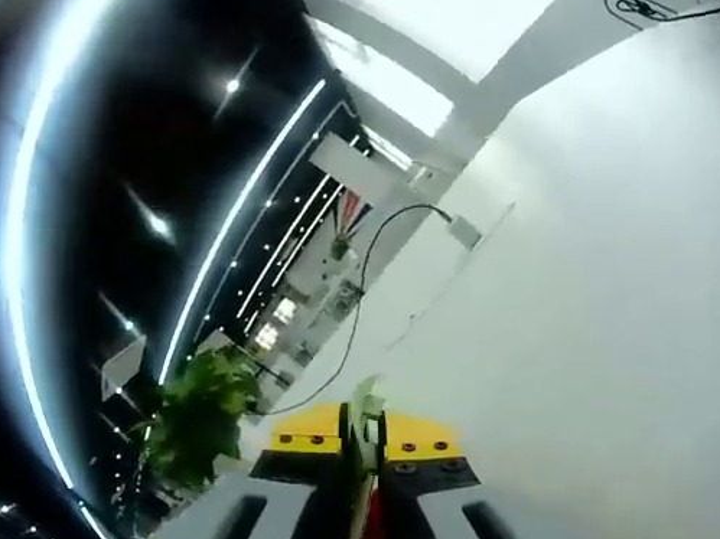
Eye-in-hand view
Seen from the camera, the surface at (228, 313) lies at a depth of 578.7 cm.
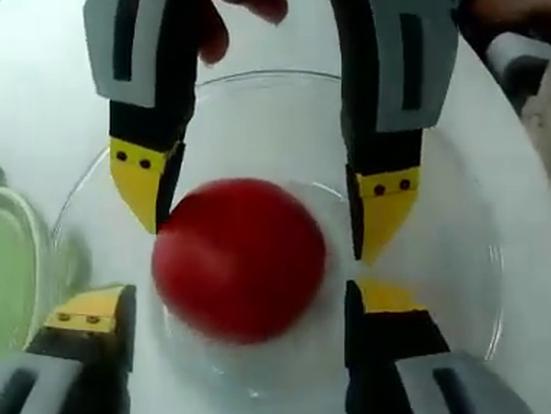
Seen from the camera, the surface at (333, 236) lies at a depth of 16.2 cm.
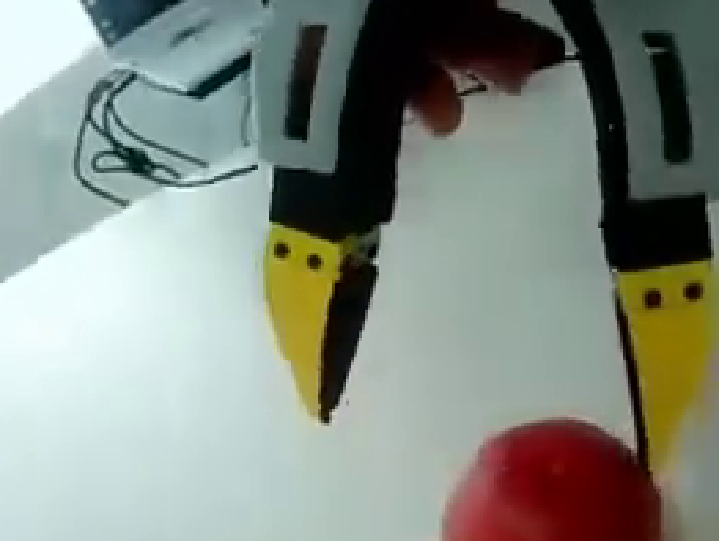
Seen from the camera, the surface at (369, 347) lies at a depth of 29.8 cm.
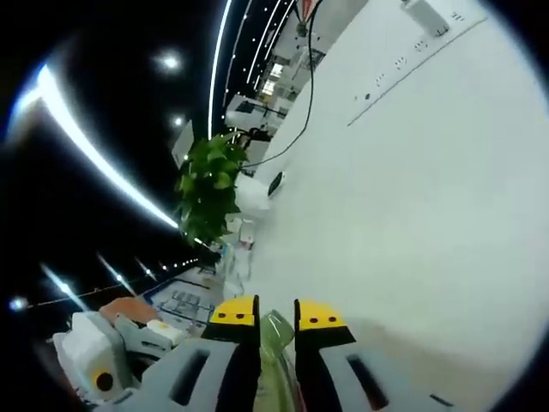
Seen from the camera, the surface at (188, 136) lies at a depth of 360.9 cm.
